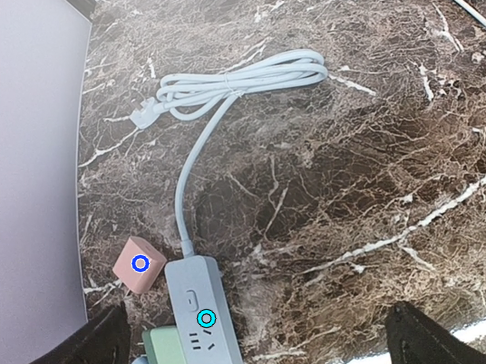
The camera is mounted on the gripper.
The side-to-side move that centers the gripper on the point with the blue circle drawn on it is 112 mm to the left.
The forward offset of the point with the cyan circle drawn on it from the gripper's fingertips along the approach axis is 99 mm.
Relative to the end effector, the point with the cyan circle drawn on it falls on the left.
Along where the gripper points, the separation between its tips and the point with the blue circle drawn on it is 144 mm.
